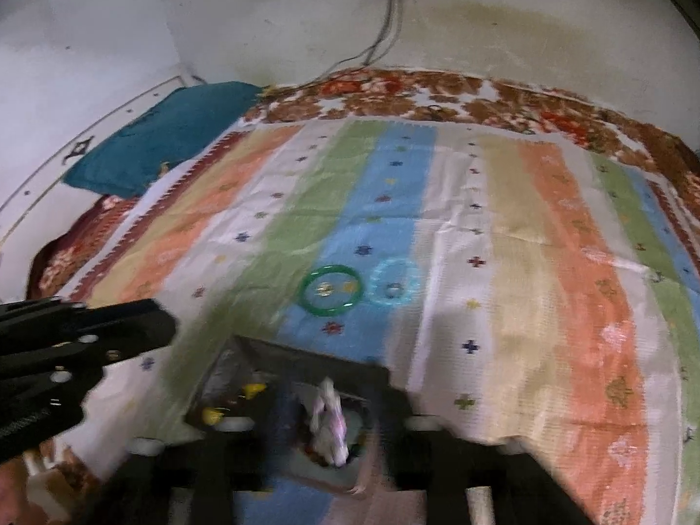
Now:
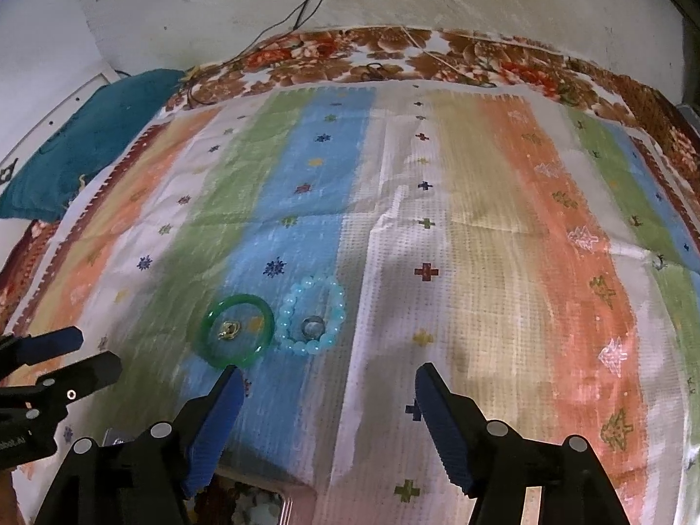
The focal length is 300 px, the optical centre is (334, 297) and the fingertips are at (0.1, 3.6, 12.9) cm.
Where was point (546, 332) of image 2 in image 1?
[560, 310]
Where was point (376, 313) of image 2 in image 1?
[441, 285]
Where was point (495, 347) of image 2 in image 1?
[524, 316]
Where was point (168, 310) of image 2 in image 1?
[267, 273]
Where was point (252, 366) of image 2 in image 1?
[344, 314]
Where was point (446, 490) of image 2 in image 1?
[493, 404]
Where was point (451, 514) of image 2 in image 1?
[496, 422]
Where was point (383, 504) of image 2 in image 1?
[445, 410]
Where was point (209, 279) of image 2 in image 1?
[306, 254]
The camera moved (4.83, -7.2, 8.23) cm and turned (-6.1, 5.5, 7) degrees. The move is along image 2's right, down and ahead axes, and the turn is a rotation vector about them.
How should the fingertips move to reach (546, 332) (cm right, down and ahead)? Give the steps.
Match in image 1: (560, 310)
Lens distortion: too large to triangulate
Estimated depth ≈ 20.2 cm
Right of the camera ≈ 17.5 cm
Down from the camera ≈ 2.9 cm
Offset = (right, down, depth) - fingertips = (17.5, 2.9, 20.2) - (0.1, 3.6, 12.9) = (17.4, -0.7, 7.3) cm
Between the fingers? no
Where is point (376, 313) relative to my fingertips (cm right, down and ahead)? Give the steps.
Match in image 1: (441, 285)
Lens distortion: small
With the camera's turn undone = (441, 285) rotated by (6.1, -5.5, -7) degrees = (407, 243)
Shift in y = 243 - 313 = -70 px
Pixels from centre = 243 - 297 = -54 px
Depth = (focal length · move down - pixels from centre · move ahead) / shift = (300 · (-7.2) - (-54) · 8.23) / (-70) = (-2160 - (-444.42)) / (-70) = -1715.58 / (-70) = 24.5 cm
Right of the camera = (x - centre x) · depth / focal length = (376 - 334) · 24.5 / 300 = 3.4 cm
Down from the camera = (y - centre y) · depth / focal length = (313 - 297) · 24.5 / 300 = 1.3 cm
Offset = (right, down, depth) - fingertips = (3.4, 1.3, 24.5) - (0.1, 3.6, 12.9) = (3.3, -2.3, 11.6) cm
Between the fingers? no
